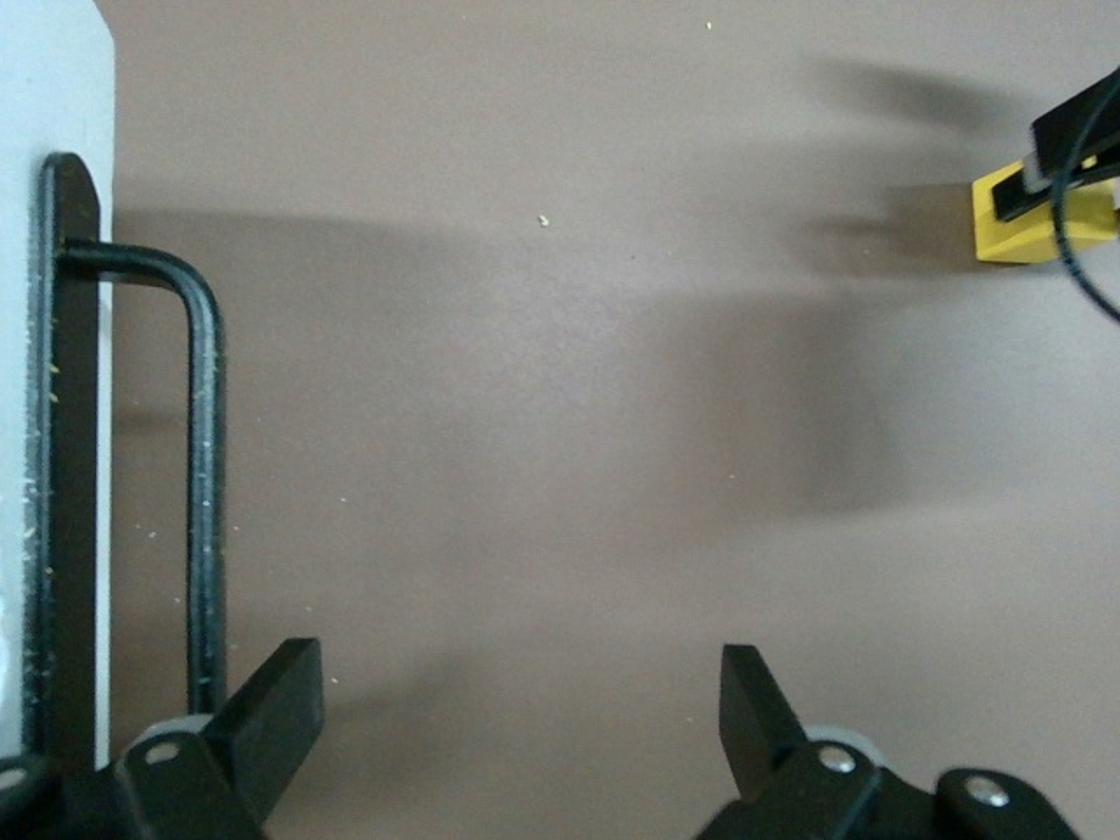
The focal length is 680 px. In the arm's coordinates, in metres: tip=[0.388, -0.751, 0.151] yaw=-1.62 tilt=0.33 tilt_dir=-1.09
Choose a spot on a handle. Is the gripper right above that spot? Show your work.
Handle: pixel (207, 473)
Where the gripper would land: (449, 586)
Error right in the image ≈ -0.073 m
Error up in the image ≈ 0.051 m
Image right, in the arm's axes = (cos(yaw), sin(yaw)) = (cos(-1.62), sin(-1.62)) = (-0.049, -0.999)
Image up, in the arm's axes = (-sin(yaw), cos(yaw)) = (0.999, -0.049)
Move = error right × image right + error up × image up = -0.073 × (-0.049, -0.999) + 0.051 × (0.999, -0.049) = (0.055, 0.070) m
Goal = tip + move = (0.388, -0.751) + (0.055, 0.070) = (0.443, -0.681) m
Distance to move = √(0.055² + 0.070²) = 0.089 m
Lined up (within 0.02 m)? 0.089 ≥ 0.02, so no
